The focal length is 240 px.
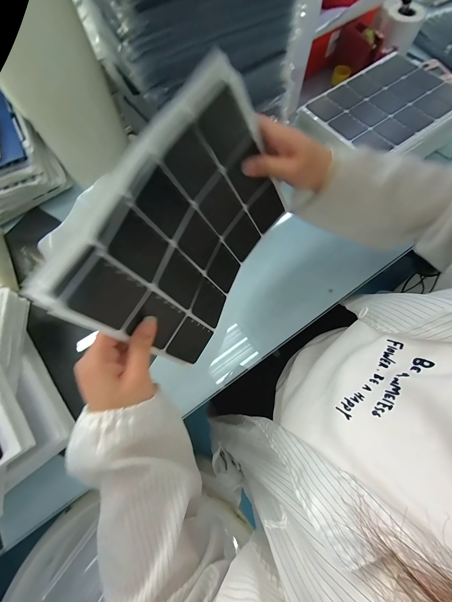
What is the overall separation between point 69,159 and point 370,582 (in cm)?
59.7

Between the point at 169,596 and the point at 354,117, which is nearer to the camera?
the point at 169,596

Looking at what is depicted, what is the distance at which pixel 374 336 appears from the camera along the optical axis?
0.273m

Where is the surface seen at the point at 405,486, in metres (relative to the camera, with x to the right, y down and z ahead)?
(0.118, 0.122, 0.160)

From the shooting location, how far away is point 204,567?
240 millimetres

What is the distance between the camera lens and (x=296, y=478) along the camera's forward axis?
21.7cm

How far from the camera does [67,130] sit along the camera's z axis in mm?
376

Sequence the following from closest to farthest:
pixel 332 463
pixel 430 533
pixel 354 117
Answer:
pixel 430 533, pixel 332 463, pixel 354 117

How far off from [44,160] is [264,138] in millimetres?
441

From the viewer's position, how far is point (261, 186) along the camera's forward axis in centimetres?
31.0

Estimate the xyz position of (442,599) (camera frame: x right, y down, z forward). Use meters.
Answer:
(0.104, 0.144, 0.117)

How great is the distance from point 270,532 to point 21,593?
0.609 meters

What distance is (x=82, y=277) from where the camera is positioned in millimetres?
197

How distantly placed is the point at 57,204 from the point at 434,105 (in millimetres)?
752

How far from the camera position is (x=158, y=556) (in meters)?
0.216

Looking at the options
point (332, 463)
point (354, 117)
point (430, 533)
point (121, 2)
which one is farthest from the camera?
point (354, 117)

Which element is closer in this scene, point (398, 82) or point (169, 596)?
point (169, 596)

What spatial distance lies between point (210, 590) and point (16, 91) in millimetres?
629

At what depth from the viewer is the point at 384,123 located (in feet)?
1.427

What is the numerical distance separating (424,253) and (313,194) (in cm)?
20.1

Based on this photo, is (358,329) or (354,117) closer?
(358,329)

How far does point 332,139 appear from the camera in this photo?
0.435 m

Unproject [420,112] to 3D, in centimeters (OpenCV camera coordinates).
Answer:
(35.2, -34.1, 44.1)
